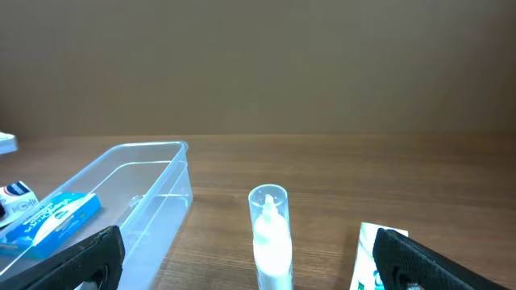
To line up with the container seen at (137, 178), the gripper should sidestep left.
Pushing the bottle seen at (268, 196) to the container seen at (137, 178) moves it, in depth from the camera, farther
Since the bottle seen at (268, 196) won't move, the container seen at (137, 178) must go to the right in the image to meet it.
